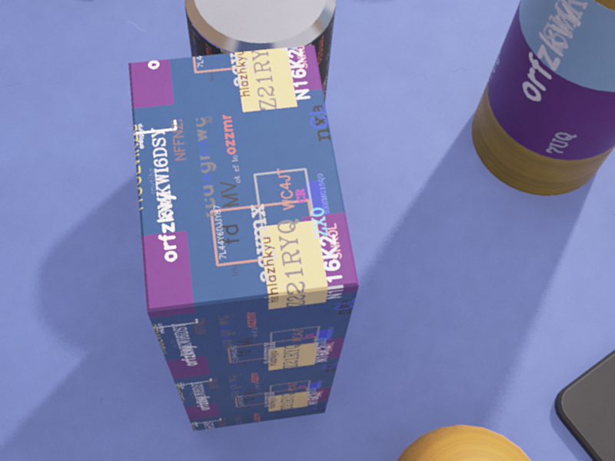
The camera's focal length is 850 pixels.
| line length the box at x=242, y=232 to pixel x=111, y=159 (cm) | 22.7 |
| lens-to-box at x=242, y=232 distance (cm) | 26.0 |
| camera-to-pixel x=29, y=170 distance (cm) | 46.0 |
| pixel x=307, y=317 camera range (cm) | 27.6 |
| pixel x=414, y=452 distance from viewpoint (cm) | 35.7 |
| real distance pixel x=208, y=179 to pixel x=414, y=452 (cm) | 16.1 |
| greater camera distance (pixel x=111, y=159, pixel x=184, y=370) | pixel x=111, y=159 |
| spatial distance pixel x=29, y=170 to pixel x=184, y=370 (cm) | 20.2 |
